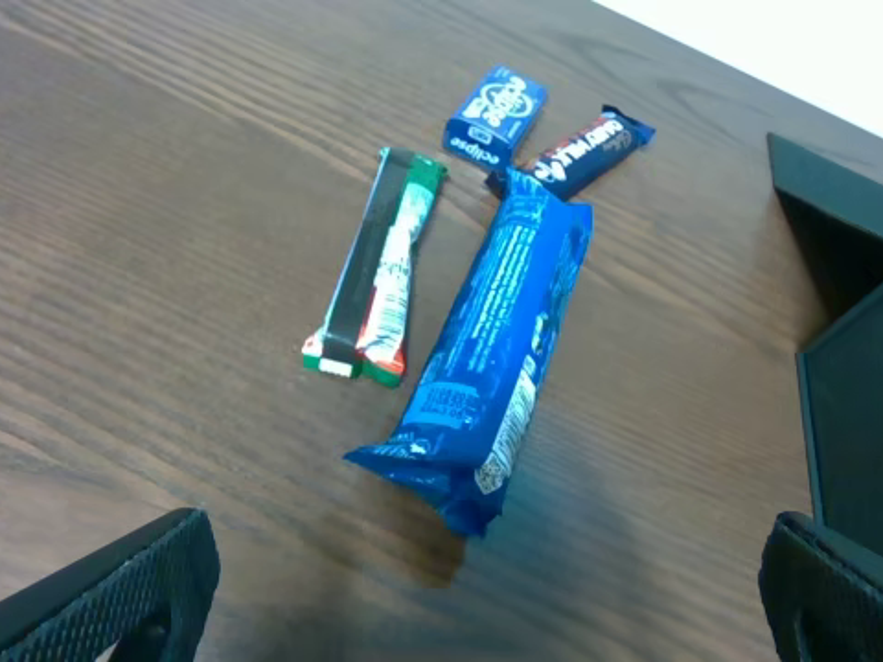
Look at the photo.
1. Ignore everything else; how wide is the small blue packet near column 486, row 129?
around 3.8 cm
